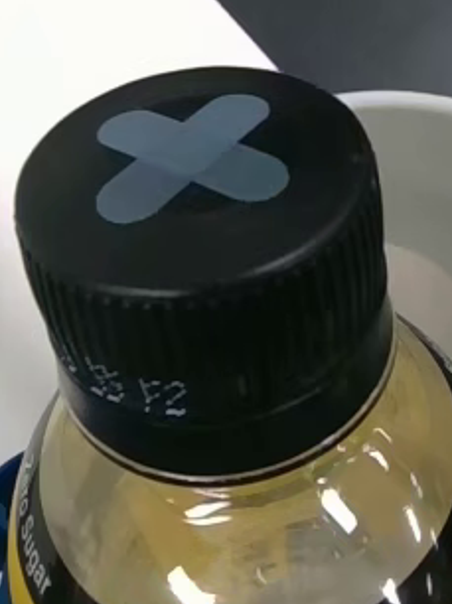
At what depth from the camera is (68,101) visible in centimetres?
52.5

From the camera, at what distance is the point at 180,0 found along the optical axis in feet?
1.696

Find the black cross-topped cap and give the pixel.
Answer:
(198,251)

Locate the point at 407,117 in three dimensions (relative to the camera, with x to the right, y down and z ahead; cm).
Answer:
(6.5, -6.6, 27.0)

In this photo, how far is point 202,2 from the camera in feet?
1.688

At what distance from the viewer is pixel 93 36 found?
52.5cm

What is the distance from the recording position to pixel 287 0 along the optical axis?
1.271 meters

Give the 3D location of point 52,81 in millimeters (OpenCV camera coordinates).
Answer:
(-120, -152, 528)

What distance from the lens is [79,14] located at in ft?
1.729

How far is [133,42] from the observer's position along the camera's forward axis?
521 millimetres

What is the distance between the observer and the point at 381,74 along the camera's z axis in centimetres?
124.2
